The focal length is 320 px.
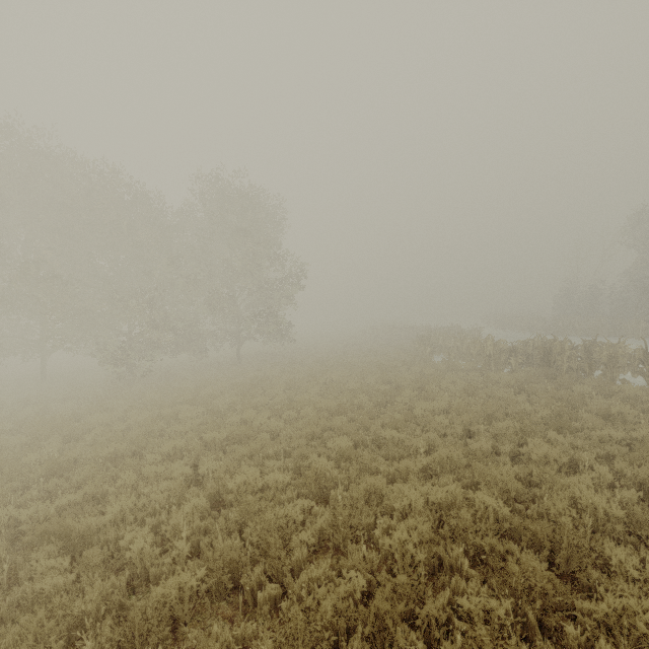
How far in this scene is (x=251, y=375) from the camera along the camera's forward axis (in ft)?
62.7

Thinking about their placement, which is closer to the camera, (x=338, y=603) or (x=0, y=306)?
(x=338, y=603)

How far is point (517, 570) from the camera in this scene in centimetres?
377

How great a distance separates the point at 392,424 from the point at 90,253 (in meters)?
20.8

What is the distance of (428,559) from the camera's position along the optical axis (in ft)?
15.4

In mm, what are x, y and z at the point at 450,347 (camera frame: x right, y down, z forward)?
(8845, 1599, 22734)

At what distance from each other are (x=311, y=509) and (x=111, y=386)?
59.3 ft

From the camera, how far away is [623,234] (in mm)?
29828

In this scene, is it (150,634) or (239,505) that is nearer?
(150,634)

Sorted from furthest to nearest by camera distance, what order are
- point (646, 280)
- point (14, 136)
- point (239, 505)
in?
point (646, 280) → point (14, 136) → point (239, 505)

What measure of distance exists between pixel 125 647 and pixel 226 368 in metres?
20.6

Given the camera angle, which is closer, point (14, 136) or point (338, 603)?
point (338, 603)

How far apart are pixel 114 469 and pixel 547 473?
948cm

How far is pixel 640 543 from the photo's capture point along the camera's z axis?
459 centimetres

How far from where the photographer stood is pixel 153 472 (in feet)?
24.4

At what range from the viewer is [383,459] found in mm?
7547

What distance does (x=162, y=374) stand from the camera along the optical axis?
20.6 metres

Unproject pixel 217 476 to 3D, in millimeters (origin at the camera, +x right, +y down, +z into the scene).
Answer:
(-2328, 3300, 7062)

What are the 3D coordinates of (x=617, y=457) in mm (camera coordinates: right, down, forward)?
(5878, 2679, 6520)

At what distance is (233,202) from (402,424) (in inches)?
762

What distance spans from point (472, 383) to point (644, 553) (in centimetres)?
920

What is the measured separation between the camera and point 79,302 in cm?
1908

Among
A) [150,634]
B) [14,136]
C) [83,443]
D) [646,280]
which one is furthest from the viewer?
[646,280]
